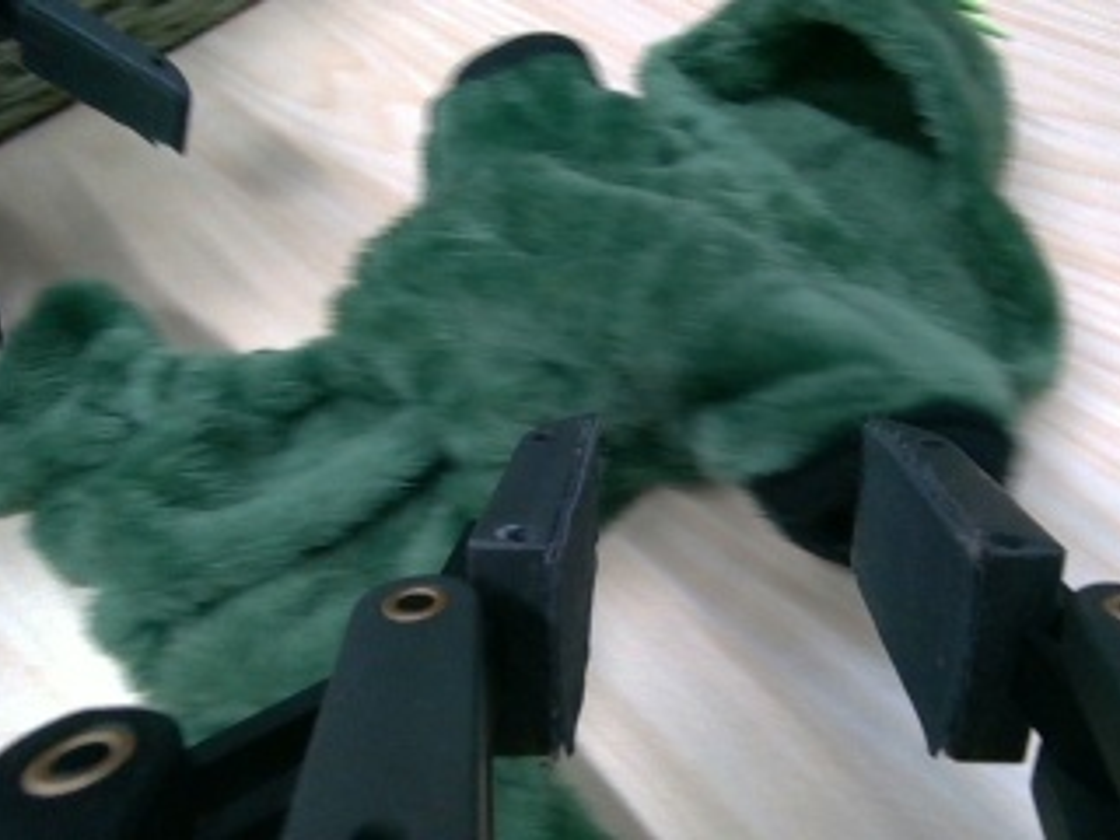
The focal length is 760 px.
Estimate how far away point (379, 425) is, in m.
0.158
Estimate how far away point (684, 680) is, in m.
0.152
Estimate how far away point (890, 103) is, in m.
0.206
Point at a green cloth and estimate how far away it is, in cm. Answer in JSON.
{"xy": [719, 257], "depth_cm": 13.6}
